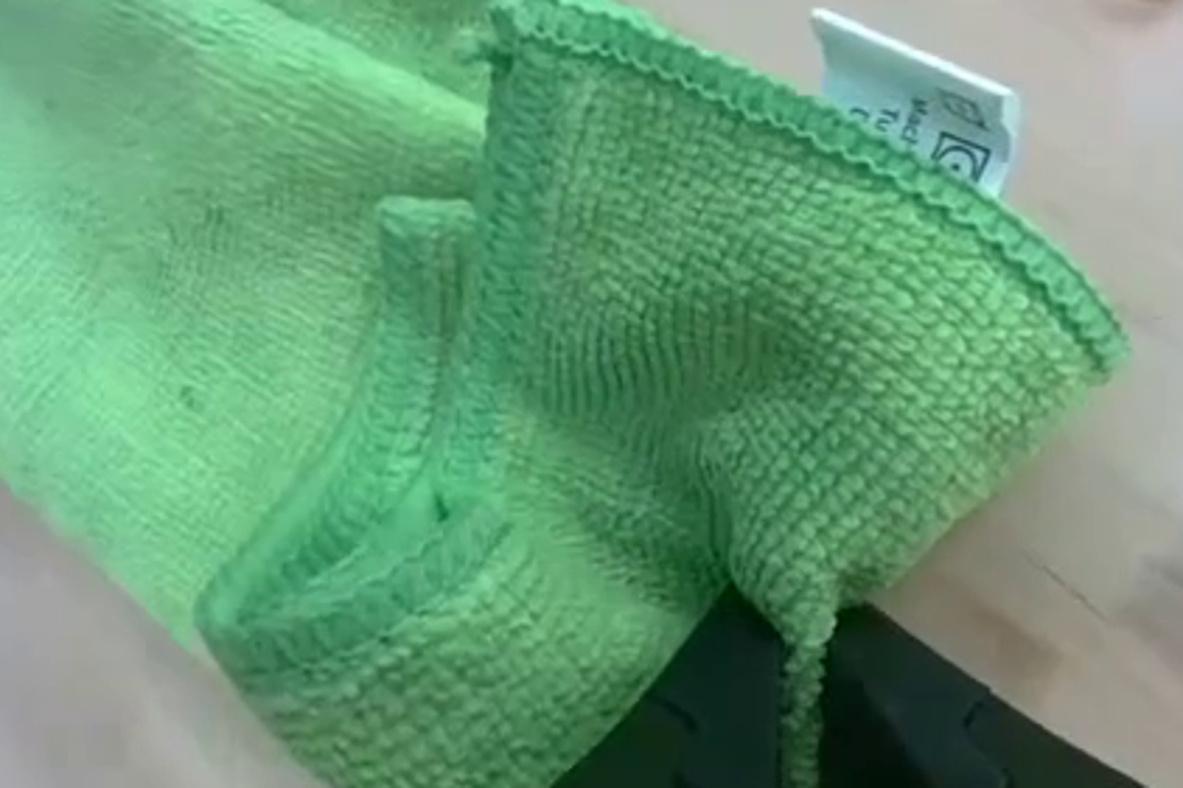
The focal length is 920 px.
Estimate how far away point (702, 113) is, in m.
0.096
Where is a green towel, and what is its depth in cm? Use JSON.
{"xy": [534, 382], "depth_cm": 11.1}
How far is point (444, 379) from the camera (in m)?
0.121
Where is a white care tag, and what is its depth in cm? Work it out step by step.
Pixel: (912, 99)
Edge pixels: (822, 65), (1015, 148)
Apparent span = sqrt((1015 - 822)^2 + (148 - 65)^2) = 210 px
Physical span ≈ 2.3 cm
Distance = focal length * physical span / apparent span = 920 * 2.3 / 210 = 10.1 cm
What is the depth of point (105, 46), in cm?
13.6
